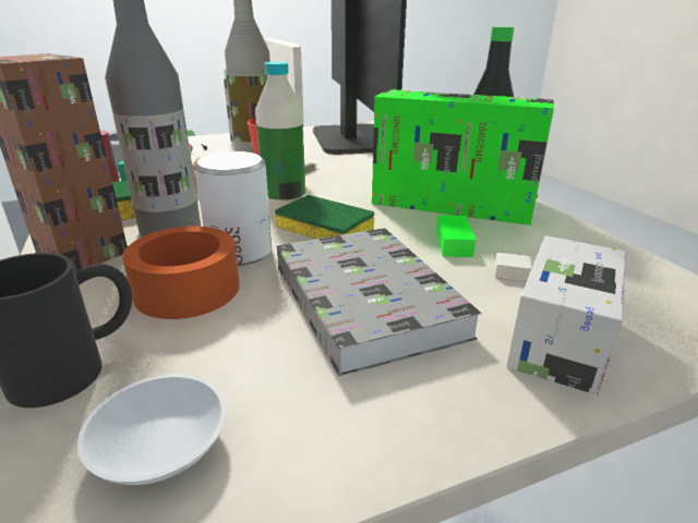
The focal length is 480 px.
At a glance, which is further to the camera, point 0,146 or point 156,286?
point 0,146

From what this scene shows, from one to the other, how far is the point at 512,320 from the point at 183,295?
0.300 meters

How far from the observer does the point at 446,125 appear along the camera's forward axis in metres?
0.615

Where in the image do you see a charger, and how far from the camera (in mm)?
(513, 267), 500 mm

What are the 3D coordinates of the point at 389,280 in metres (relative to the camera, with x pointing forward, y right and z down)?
(0.450, 0.038, 0.018)

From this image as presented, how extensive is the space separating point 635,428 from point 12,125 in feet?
1.906

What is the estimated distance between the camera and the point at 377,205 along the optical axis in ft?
2.284

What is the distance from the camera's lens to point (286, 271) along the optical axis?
1.611 ft

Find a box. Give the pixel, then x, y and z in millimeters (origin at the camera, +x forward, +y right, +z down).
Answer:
(459,153), at (624, 144, -141)

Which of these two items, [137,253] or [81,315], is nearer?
[81,315]

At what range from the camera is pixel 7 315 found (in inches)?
12.09

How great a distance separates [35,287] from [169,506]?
0.204 m

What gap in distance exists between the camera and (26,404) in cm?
34.2

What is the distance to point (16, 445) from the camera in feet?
1.031

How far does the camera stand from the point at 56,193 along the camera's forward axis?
0.477 m

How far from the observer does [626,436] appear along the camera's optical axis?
344 millimetres

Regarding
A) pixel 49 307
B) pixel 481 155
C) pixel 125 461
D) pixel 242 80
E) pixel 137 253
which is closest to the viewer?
pixel 125 461

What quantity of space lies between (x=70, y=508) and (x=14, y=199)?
6.619 feet

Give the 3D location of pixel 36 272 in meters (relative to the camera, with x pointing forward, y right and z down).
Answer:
(0.363, -0.236, 0.009)
